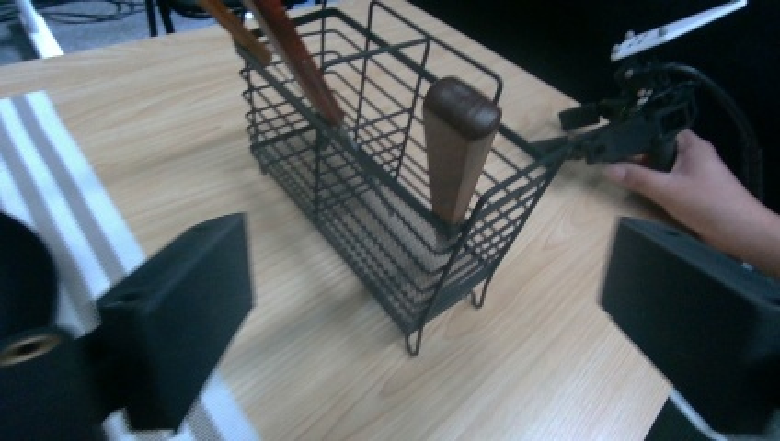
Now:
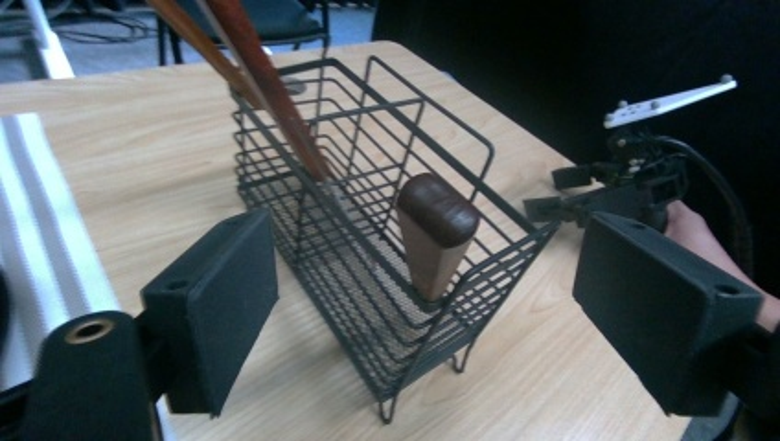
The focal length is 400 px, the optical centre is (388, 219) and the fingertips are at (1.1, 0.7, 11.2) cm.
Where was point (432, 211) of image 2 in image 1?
[457, 109]
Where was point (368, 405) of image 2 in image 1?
[395, 340]
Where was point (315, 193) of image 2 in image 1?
[333, 139]
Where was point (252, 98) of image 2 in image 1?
[262, 52]
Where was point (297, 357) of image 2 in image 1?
[324, 302]
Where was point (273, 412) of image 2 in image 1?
[307, 351]
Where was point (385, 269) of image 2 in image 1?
[407, 202]
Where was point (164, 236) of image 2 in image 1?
[185, 200]
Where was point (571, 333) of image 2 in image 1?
[584, 266]
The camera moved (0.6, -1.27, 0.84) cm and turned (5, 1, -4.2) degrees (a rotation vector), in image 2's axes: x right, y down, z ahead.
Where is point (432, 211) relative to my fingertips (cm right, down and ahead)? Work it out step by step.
Same point in image 1: (457, 109)
Lens distortion: small
With the camera's turn undone = (457, 109) rotated by (-5, -1, 4.2) degrees = (455, 151)
Parallax in y = 151 - 211 = -60 px
Pixels from centre = 151 - 219 = -68 px
Depth = (focal length * move down - pixels from centre * move ahead) / parallax = (400 * (-1.27) - (-68) * 0.84) / (-60) = (-508 - (-57.12)) / (-60) = -450.88 / (-60) = 7.5 cm
Right of the camera = (x - centre x) * depth / focal length = (432 - 388) * 7.5 / 400 = 0.8 cm
Down from the camera = (y - centre y) * depth / focal length = (211 - 219) * 7.5 / 400 = -0.1 cm
From the fingertips = (right, down, depth) - fingertips = (0.8, -0.1, 7.5) - (1.1, 0.7, 11.2) = (-0.3, -0.8, -3.7) cm
Between the fingers? no
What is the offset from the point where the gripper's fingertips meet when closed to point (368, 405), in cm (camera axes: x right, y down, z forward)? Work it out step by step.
Same point in image 1: (395, 340)
Lens distortion: small
With the camera's turn undone = (395, 340) rotated by (-5, -1, 4.2) degrees = (378, 379)
Parallax in y = 379 - 405 = -26 px
Pixels from centre = 379 - 219 = 160 px
Depth = (focal length * move down - pixels from centre * move ahead) / parallax = (400 * (-1.27) - 160 * 0.84) / (-26) = (-508 - 134.4) / (-26) = -642.4 / (-26) = 24.7 cm
Right of the camera = (x - centre x) * depth / focal length = (368 - 388) * 24.7 / 400 = -1.2 cm
Down from the camera = (y - centre y) * depth / focal length = (405 - 219) * 24.7 / 400 = 11.5 cm
From the fingertips = (right, down, depth) - fingertips = (-1.2, 11.5, 24.7) - (1.1, 0.7, 11.2) = (-2.3, 10.8, 13.5) cm
Between the fingers? no
